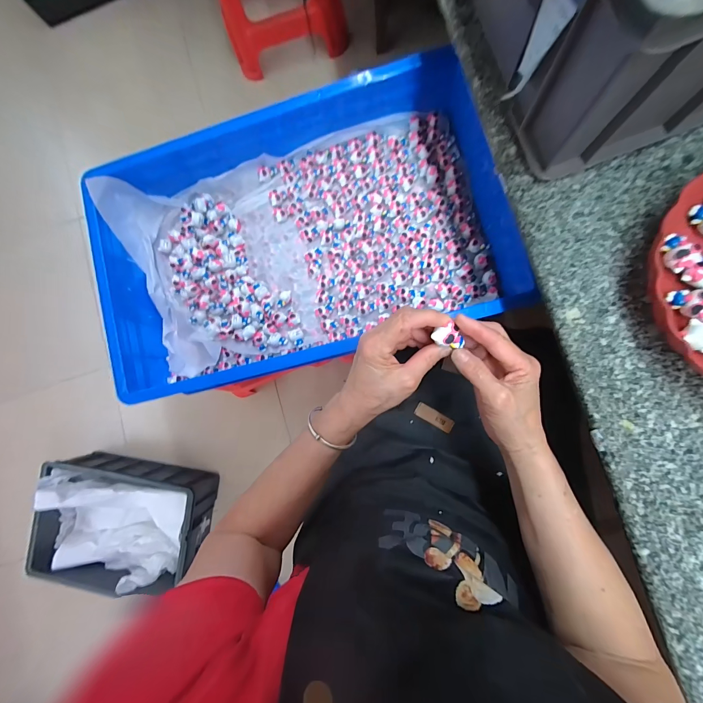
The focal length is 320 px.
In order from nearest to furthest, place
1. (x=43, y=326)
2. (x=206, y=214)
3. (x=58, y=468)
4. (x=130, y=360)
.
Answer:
(x=130, y=360) < (x=206, y=214) < (x=58, y=468) < (x=43, y=326)

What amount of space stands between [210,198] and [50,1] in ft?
5.107

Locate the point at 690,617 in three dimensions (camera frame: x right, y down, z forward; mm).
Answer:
(313, 246, 295)

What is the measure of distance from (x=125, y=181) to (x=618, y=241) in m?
0.722

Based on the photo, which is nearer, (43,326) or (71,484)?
(71,484)

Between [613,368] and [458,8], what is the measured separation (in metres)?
0.437

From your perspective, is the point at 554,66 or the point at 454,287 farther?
the point at 454,287

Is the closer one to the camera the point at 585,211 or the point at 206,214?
the point at 585,211

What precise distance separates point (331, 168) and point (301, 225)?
0.375ft

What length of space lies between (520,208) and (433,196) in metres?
0.241

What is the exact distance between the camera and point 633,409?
1.025 feet

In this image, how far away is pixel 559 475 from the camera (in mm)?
289

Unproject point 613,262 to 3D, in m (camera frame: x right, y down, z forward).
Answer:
(0.267, -0.091, 0.325)

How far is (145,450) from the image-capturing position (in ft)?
3.952

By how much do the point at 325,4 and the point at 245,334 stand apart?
3.906 feet

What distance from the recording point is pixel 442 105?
1.842 feet

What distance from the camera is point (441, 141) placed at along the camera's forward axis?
555 millimetres

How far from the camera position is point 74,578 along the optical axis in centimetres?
106.2

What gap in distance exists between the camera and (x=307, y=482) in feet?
1.071

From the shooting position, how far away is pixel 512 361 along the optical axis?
288mm

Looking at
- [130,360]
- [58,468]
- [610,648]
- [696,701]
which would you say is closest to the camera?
[610,648]

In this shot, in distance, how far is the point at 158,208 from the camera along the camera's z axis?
1.989 ft

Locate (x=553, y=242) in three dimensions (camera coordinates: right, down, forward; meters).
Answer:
(0.211, -0.114, 0.334)
